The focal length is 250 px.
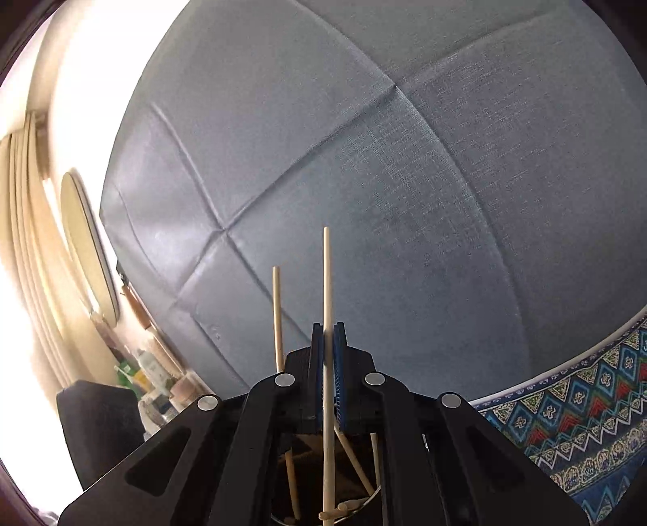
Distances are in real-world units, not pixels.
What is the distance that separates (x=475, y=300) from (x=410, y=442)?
16.2cm

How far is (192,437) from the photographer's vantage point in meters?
0.049

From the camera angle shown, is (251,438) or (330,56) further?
(330,56)

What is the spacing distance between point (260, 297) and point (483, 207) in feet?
0.754

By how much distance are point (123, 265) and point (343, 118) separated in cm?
55.1

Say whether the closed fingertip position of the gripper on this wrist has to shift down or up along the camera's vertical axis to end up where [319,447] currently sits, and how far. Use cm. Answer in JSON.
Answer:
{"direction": "down", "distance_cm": 9.7}

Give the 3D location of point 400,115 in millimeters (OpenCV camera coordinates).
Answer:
(54, -106, 142)

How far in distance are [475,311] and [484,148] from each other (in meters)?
0.129

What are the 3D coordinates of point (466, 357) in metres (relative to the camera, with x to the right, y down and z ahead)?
(0.138, 0.084, 0.199)

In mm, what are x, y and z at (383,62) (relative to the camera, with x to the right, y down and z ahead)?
(43, -147, 128)

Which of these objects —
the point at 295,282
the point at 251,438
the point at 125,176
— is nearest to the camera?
the point at 251,438

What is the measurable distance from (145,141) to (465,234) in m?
0.399

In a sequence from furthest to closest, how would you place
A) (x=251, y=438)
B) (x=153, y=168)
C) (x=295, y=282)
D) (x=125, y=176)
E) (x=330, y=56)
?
(x=125, y=176) → (x=153, y=168) → (x=295, y=282) → (x=330, y=56) → (x=251, y=438)

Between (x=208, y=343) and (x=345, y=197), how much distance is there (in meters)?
0.336

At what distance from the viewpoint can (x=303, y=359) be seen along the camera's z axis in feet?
0.308

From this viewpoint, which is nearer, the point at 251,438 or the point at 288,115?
the point at 251,438

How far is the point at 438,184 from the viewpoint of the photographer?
0.502 ft

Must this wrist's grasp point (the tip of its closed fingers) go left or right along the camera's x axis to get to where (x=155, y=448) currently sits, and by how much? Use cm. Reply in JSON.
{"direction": "left", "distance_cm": 4.6}

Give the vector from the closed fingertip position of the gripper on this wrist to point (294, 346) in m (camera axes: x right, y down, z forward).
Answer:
(-0.034, 0.053, 0.150)

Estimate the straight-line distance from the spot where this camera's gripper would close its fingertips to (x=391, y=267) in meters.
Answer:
0.091

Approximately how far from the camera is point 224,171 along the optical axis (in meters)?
0.218

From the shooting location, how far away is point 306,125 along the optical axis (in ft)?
0.559

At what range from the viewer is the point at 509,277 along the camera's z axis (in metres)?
0.156

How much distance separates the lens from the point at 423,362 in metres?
0.221

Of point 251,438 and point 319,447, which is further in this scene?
point 319,447

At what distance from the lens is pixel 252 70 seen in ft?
0.539

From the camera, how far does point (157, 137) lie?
240 mm
